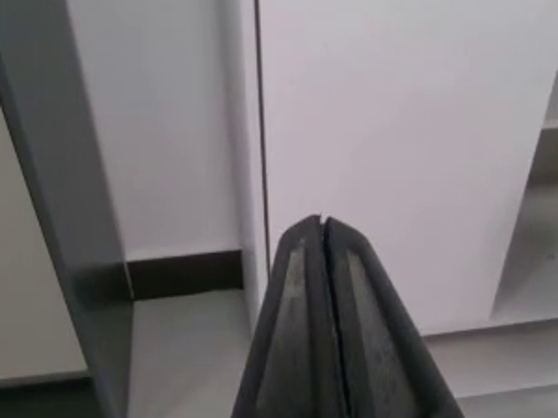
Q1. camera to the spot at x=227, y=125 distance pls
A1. 77.0 cm or so.

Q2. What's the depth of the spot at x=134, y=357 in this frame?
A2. Looks like 80.7 cm.

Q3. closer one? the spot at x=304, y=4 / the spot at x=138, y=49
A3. The spot at x=304, y=4.

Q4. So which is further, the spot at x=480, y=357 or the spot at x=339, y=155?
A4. the spot at x=480, y=357

